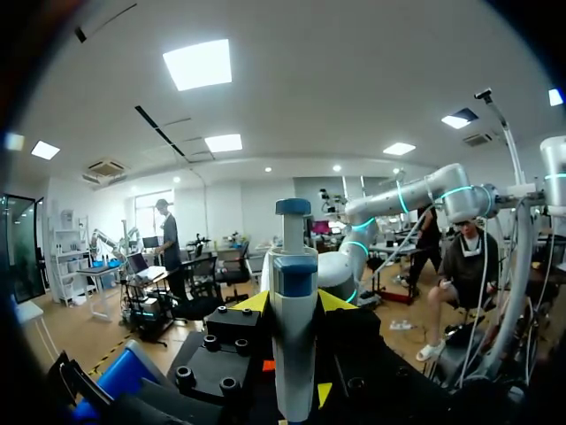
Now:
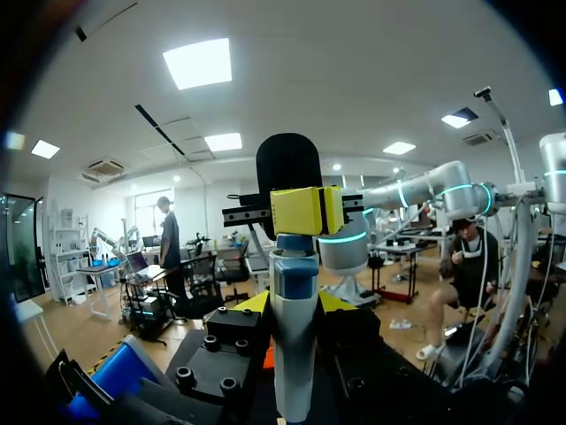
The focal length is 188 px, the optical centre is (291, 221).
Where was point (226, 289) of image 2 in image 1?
[227, 290]
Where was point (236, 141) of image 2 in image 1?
[236, 142]
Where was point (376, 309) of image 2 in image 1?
[376, 310]
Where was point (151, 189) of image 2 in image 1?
[151, 190]
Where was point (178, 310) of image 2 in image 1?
[178, 311]
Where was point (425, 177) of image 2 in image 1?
[425, 182]
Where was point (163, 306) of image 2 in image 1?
[163, 307]
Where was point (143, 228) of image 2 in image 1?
[143, 229]
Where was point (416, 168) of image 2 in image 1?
[417, 169]
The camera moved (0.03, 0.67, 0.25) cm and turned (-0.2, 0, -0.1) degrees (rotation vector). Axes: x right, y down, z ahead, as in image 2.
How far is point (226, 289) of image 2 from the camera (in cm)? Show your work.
In image 1: (227, 290)
Lens distortion: too large to triangulate
Estimated depth ≈ 315.2 cm
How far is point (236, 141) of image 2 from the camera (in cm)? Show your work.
In image 1: (236, 142)
Lens distortion: too large to triangulate
Estimated depth ≈ 287.5 cm
